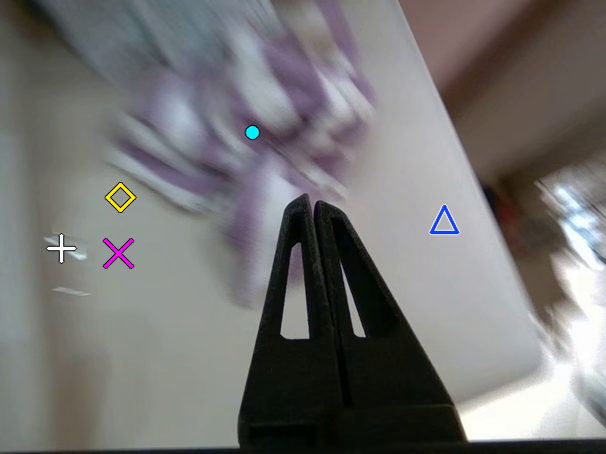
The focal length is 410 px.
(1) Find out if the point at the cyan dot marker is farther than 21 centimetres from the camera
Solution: yes
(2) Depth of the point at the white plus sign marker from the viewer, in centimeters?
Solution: 29.7
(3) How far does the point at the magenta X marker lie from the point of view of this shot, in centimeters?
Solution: 30.4
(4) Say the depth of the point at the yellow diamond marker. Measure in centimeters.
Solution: 31.7
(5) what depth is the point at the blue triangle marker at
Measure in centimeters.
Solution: 37.0
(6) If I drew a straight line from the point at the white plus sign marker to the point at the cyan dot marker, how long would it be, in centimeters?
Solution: 16.8
